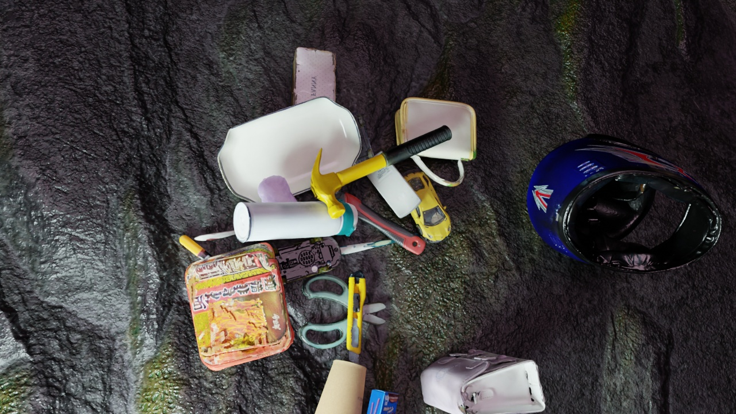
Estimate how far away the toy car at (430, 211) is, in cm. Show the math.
Edges: (408, 173), (443, 240)
Real size across the view ≈ 14.9 cm
Size in the image = √((443 - 408)² + (240 - 173)²) = 76 px
Focal length ≈ 530 px
Depth = focal length × real size / size in the image = 530 × 14.9 / 76 = 103.9 cm
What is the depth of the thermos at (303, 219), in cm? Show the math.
Edges: (233, 221), (358, 219)
Real size across the view ≈ 22.2 cm
Size in the image = √((358 - 233)² + (221 - 219)²) = 125 px
Depth = focal length × real size / size in the image = 530 × 22.2 / 125 = 94.1 cm
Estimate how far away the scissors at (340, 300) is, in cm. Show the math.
Edges: (305, 324), (383, 323)
Real size across the view ≈ 14.6 cm
Size in the image = √((383 - 305)² + (324 - 323)²) = 78 px
Depth = focal length × real size / size in the image = 530 × 14.6 / 78 = 99.2 cm
